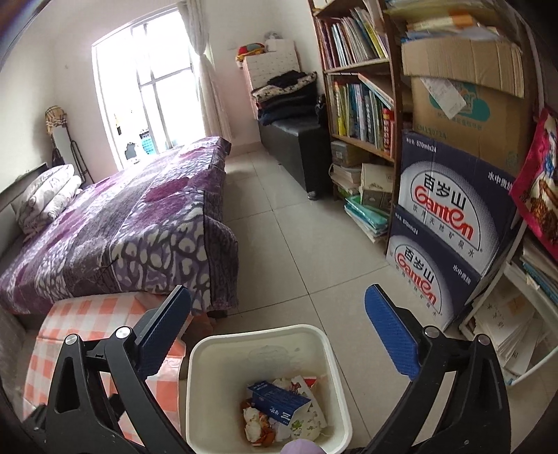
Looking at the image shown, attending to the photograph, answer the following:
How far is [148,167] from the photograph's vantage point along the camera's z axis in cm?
120.3

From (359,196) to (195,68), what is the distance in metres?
2.207

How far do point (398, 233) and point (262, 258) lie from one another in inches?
20.76

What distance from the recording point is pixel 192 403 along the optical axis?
22.1 centimetres

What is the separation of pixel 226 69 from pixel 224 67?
33 mm

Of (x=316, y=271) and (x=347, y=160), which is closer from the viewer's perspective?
(x=316, y=271)

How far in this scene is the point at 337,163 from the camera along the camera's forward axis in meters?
0.967

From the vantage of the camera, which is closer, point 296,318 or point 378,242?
point 296,318

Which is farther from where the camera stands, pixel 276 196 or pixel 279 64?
pixel 279 64

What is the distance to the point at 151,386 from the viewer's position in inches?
9.35

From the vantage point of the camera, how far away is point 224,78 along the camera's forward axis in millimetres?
1837

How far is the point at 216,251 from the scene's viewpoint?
1.680 feet

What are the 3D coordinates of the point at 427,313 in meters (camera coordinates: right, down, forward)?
(0.461, 0.264, 0.512)

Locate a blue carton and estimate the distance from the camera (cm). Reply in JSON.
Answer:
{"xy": [277, 402], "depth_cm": 34.4}

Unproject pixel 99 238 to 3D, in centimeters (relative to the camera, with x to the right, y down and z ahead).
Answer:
(-55.5, 3.2, 49.4)

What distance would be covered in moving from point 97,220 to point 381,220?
3.492ft

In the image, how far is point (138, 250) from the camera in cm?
44.8

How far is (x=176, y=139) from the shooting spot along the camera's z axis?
2187 millimetres
